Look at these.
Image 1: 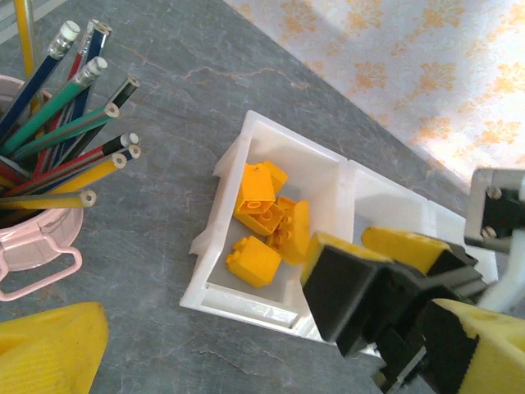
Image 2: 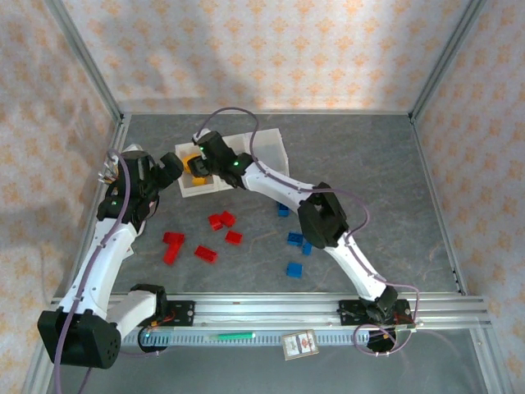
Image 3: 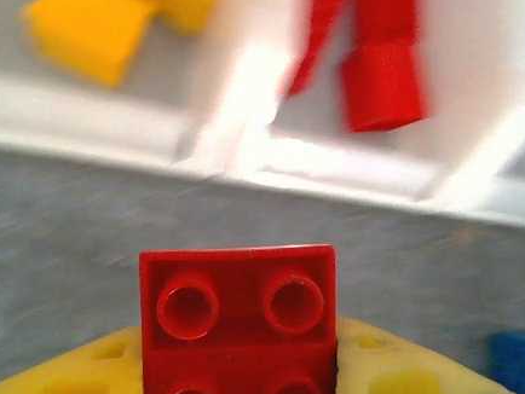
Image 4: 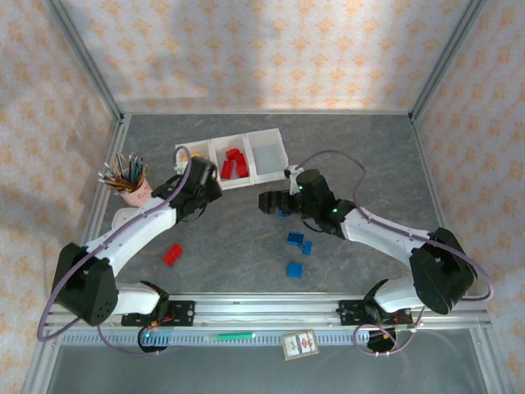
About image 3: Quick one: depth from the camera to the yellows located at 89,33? 18 centimeters
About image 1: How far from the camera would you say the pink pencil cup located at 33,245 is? 19 centimeters
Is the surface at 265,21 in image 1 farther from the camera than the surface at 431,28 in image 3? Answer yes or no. yes
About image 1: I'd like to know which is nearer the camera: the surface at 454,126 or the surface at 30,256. the surface at 30,256
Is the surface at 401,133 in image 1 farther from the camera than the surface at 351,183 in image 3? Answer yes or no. yes
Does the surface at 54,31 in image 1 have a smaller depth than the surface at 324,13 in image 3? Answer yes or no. no
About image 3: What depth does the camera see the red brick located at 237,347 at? 8 centimeters
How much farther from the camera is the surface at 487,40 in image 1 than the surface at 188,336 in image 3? 34 centimeters
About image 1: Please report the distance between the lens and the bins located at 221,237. 25 centimeters
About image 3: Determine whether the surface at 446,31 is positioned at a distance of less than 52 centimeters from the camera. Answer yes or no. yes
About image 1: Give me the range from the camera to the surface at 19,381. 6 centimeters
